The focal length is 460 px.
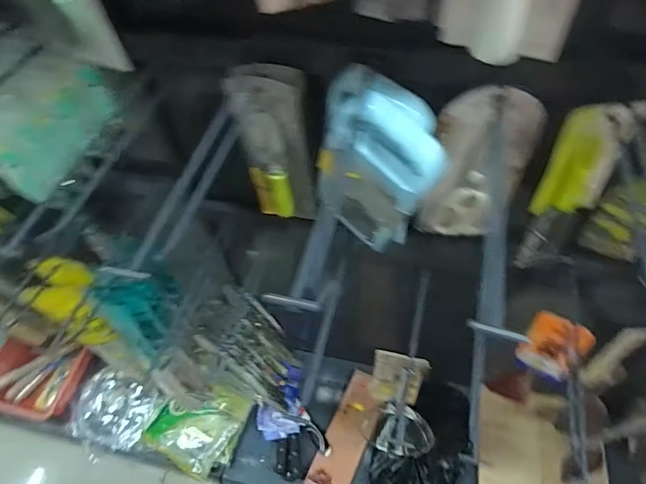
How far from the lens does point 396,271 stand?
1.48 m

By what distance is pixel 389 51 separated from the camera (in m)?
0.56

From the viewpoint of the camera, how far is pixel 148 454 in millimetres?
1314

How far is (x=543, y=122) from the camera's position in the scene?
532 millimetres

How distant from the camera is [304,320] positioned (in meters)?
1.43

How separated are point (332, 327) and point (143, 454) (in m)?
0.65

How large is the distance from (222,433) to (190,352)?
341 millimetres

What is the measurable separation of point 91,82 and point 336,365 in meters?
1.16

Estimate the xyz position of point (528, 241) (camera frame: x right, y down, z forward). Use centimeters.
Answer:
(35.0, -0.1, 78.9)

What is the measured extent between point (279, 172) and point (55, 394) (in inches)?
47.12

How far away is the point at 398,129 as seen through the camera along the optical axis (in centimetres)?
46.5

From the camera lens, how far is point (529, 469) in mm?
1161

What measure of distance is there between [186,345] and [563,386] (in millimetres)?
764

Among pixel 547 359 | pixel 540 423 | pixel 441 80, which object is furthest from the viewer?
pixel 540 423

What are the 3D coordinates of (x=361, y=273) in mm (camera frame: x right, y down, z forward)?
(124, 99, 1486)

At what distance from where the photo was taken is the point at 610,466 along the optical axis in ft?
3.61

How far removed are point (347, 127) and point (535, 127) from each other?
22.3cm

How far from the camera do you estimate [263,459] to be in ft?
4.11

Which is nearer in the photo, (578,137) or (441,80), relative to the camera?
(578,137)

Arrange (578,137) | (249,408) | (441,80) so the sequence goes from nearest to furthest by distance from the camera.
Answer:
(578,137)
(441,80)
(249,408)

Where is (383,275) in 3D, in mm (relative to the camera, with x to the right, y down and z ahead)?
(196, 108, 1491)

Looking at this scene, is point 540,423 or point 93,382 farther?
point 93,382

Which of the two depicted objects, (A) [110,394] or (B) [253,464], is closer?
(B) [253,464]
